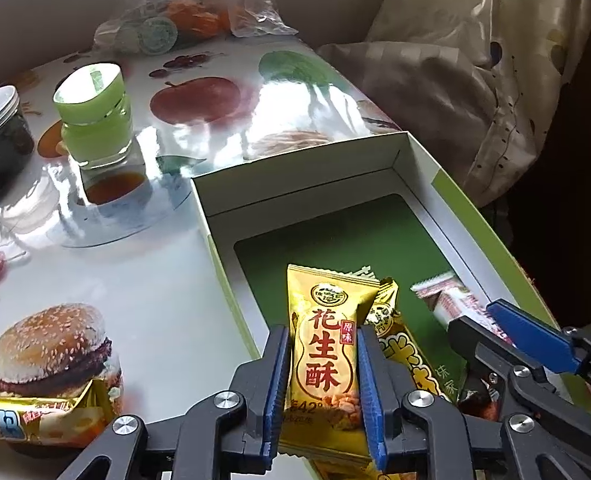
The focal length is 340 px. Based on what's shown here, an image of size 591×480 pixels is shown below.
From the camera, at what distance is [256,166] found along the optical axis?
18.1cm

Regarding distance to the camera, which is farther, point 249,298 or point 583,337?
point 249,298

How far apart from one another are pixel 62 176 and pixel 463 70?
55.0 cm

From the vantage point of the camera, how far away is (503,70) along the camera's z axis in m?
0.387

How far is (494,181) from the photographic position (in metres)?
0.476

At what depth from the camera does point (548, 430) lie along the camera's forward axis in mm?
70

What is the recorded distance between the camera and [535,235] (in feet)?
2.326

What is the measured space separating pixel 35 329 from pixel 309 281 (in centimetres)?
16.1

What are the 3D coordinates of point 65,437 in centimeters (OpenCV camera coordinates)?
(-10.5, 8.6, 10.4)

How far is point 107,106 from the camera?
0.608 feet

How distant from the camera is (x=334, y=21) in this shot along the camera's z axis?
515 millimetres

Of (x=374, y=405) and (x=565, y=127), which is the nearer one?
(x=374, y=405)

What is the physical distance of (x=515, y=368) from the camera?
0.098 metres

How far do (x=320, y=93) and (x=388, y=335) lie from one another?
0.783ft

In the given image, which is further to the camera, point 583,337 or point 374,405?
point 583,337

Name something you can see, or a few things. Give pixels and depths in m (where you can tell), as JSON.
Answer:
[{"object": "fruit-printed tabletop", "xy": [158, 277], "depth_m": 0.175}, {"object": "pale curtain", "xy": [513, 21], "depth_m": 0.349}, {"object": "box", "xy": [235, 288]}, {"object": "green-lidded glass jar", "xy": [95, 119]}, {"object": "gold snack pack", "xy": [22, 416]}, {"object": "yellow peanut-crisp packet", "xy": [322, 365], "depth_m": 0.100}]

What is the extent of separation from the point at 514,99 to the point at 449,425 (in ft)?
1.738

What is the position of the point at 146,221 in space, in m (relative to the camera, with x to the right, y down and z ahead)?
(-0.093, -0.012, 0.195)
